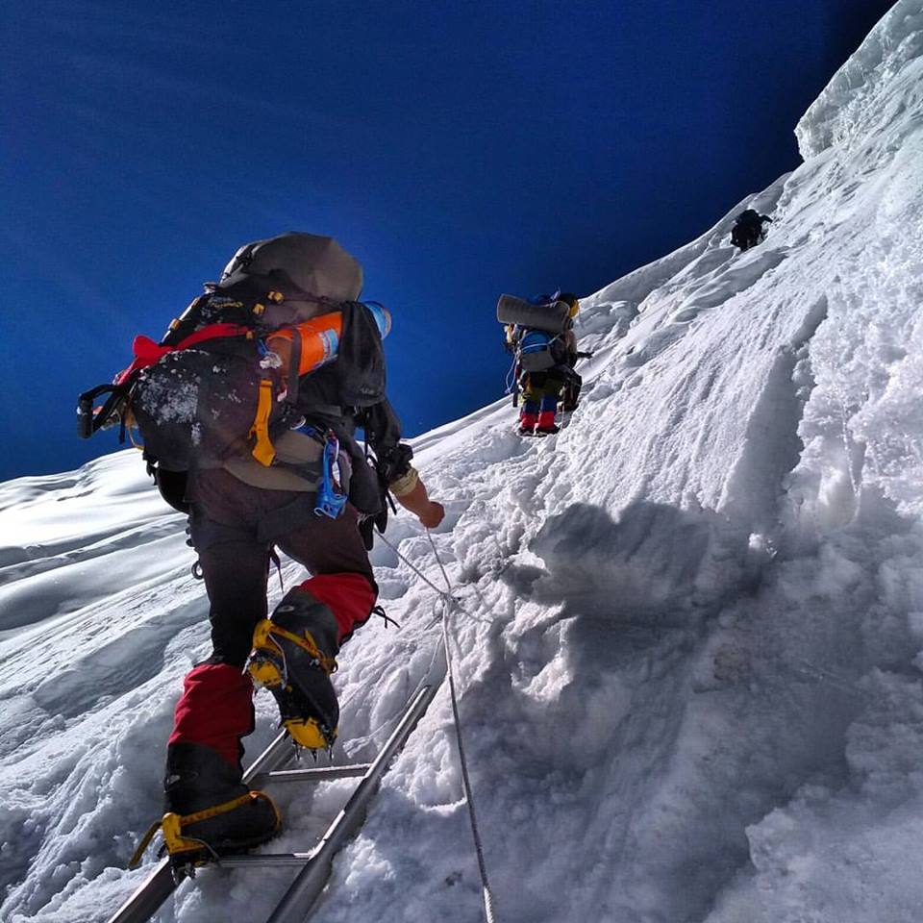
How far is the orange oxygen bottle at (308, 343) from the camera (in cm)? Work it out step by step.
Endpoints: (263, 362), (342, 334)
True size ≈ 31.2 cm
Apparent size = √((342 − 263)² + (362 − 334)²) = 84 px
Focal length ≈ 580 px
Depth = focal length × true size ÷ apparent size = 580 × 31.2 ÷ 84 = 215.4 cm
